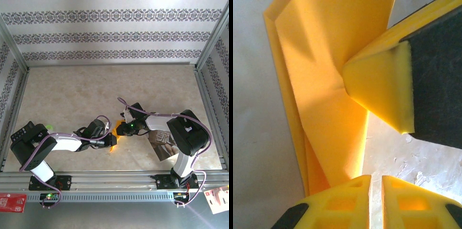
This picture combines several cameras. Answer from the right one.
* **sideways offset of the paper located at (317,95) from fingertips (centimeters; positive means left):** +2.7
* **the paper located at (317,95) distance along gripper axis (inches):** 0.4
